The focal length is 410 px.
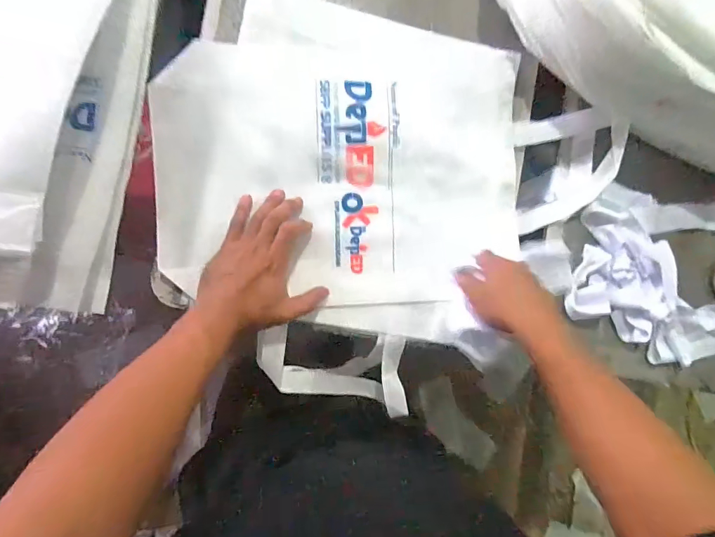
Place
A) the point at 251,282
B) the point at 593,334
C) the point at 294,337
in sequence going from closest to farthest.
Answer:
1. the point at 251,282
2. the point at 294,337
3. the point at 593,334

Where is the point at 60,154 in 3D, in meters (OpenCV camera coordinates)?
(-0.300, -0.115, 0.411)

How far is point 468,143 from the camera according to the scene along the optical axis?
1.608 feet

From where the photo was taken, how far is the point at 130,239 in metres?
0.45

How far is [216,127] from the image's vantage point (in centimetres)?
44.3

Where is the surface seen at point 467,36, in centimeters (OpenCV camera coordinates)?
(13.7, -29.0, 50.8)

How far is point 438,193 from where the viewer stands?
48.6cm

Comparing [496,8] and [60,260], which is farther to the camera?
[496,8]

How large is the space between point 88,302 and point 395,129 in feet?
1.25

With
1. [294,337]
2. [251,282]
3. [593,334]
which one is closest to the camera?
[251,282]

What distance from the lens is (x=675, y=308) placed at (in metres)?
0.52

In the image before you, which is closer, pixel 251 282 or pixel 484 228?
pixel 251 282

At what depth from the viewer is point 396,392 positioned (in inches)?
19.18

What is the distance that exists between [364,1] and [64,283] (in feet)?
1.51

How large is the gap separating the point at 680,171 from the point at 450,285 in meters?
0.36

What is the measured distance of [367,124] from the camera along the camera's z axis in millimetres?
471

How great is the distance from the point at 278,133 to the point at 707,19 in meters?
0.47

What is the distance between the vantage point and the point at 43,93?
0.41 m

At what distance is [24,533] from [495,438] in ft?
1.30

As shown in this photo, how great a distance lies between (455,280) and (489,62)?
26.3 cm

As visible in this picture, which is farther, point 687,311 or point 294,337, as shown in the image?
point 687,311

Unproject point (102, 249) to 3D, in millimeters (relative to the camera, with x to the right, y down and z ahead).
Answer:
(-268, -20, 429)

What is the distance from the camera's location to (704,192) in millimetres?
540
